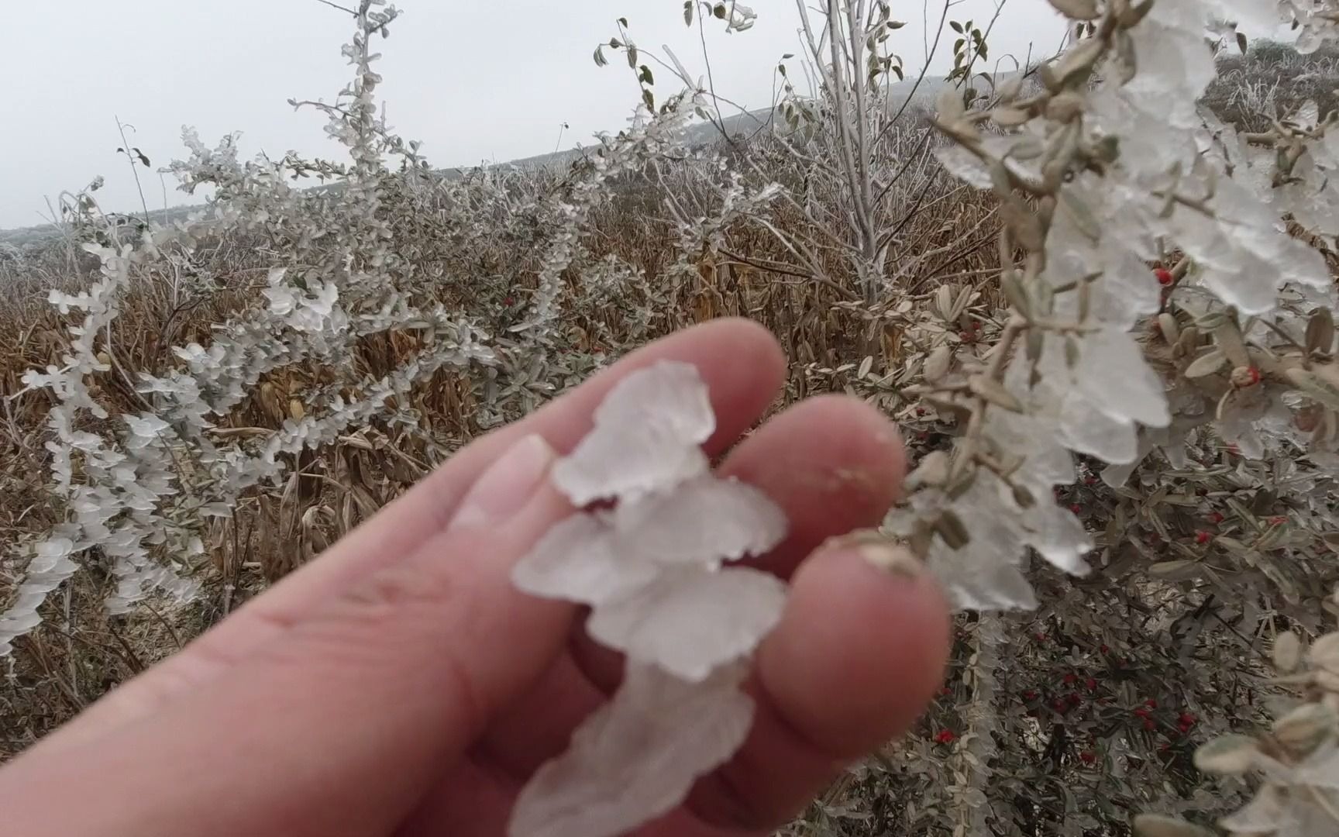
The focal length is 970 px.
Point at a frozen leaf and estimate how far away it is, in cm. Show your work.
Pixel: (649, 540)
Endpoints: (516, 577), (778, 508)
Apparent span = sqrt((778 - 516)^2 + (577 - 508)^2) = 271 px
Physical span: about 3.2 cm
Distance = focal length * physical span / apparent span = 970 * 3.2 / 271 = 11.5 cm
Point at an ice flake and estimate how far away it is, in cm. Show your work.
Pixel: (641, 437)
Endpoints: (568, 496), (703, 386)
Apparent span = sqrt((703 - 568)^2 + (496 - 386)^2) = 174 px
Physical span: about 2.1 cm
Distance = focal length * physical span / apparent span = 970 * 2.1 / 174 = 11.7 cm
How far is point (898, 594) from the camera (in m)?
0.12
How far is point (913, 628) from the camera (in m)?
0.12
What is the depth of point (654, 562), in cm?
11.2
